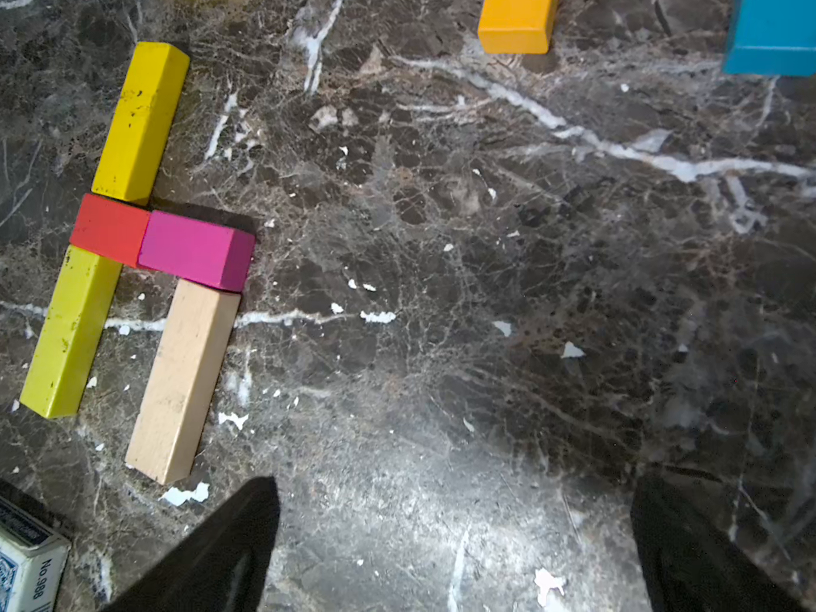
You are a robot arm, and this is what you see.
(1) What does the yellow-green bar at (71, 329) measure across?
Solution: 32 mm
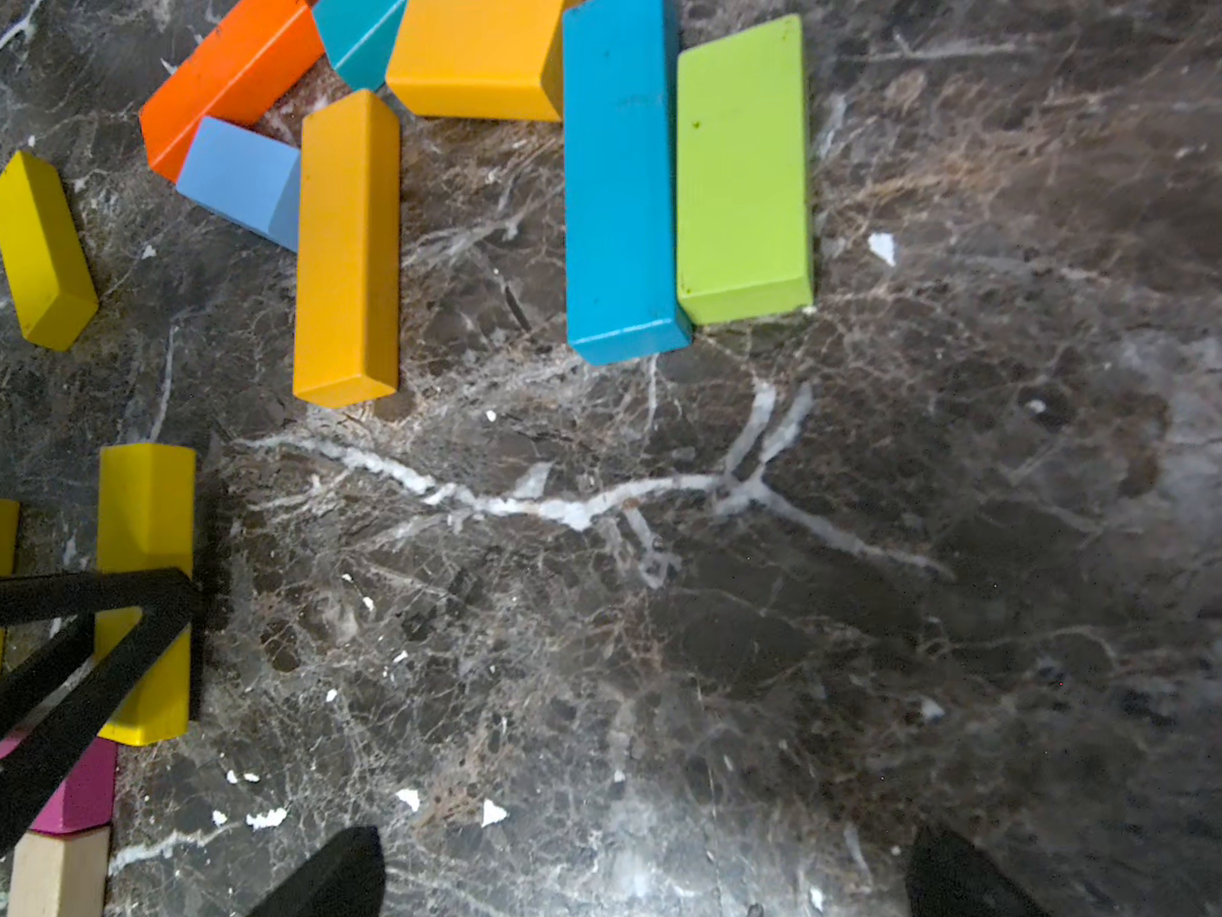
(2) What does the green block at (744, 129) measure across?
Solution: 31 mm
